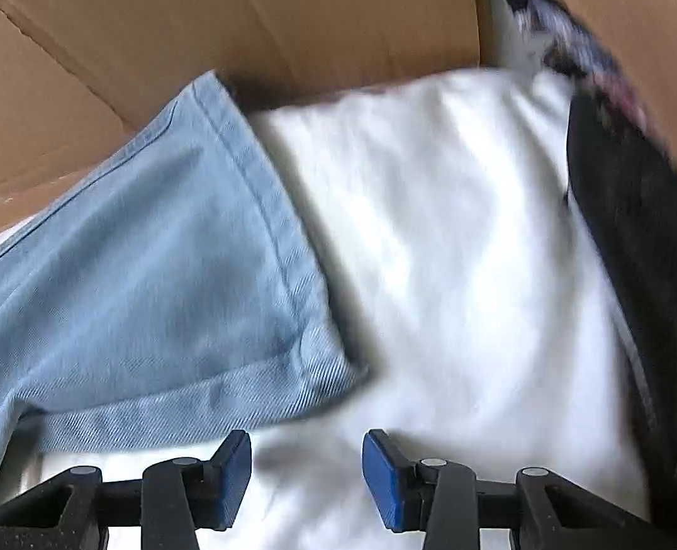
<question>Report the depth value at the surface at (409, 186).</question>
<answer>About 218mm</answer>
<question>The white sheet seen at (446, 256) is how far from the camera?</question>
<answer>About 199mm</answer>
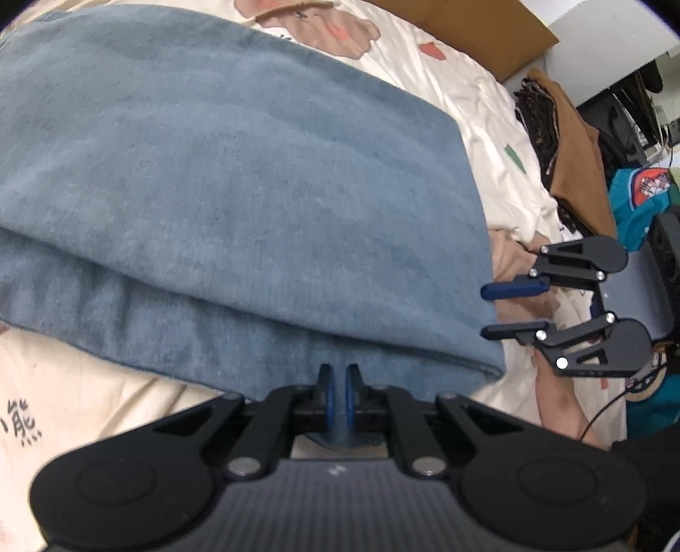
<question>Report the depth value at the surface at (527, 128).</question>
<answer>About 471mm</answer>
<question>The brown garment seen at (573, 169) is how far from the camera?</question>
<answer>About 383mm</answer>
